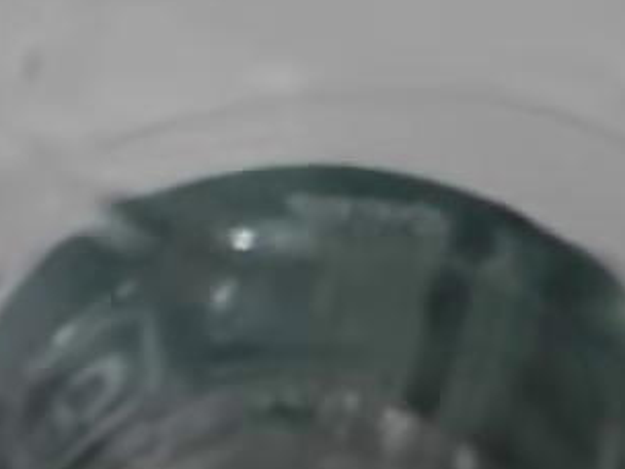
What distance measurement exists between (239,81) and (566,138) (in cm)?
8.5

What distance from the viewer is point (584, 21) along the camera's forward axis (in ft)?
0.98

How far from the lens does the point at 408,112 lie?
0.26 meters

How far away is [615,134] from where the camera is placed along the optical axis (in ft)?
0.84

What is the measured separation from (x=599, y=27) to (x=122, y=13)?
0.14 m

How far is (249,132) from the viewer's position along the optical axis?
24.5 centimetres

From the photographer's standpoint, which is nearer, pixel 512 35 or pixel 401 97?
pixel 401 97

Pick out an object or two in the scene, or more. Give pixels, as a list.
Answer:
- bottle [327,391]

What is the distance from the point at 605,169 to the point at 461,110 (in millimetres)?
39

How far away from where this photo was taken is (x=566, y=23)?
29.7 centimetres

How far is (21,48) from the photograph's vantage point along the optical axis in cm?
26.3

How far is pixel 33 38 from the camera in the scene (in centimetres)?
26.7

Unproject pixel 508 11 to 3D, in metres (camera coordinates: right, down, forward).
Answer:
(0.059, -0.067, 0.298)

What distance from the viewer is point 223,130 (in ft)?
0.80

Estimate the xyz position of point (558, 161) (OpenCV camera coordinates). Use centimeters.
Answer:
(6.1, -1.8, 24.9)
